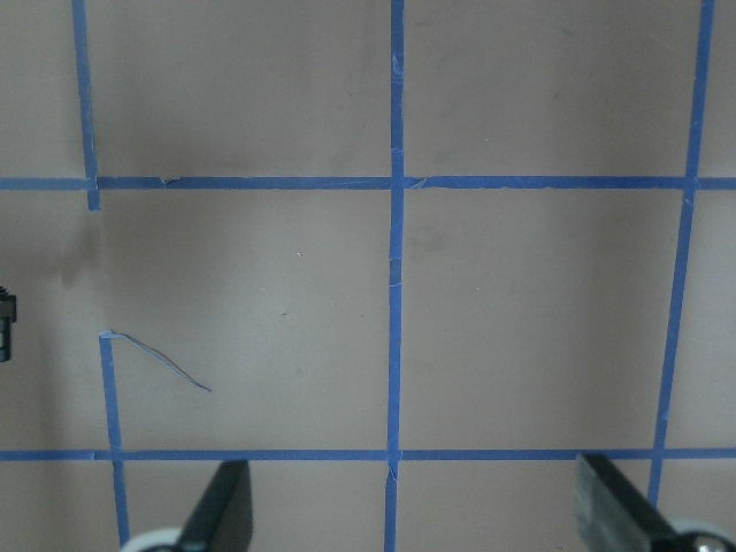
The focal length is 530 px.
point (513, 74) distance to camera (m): 0.415
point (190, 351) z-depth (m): 0.458
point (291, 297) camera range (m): 0.450
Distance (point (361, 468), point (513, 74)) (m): 0.357
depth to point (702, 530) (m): 0.496
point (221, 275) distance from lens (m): 0.445
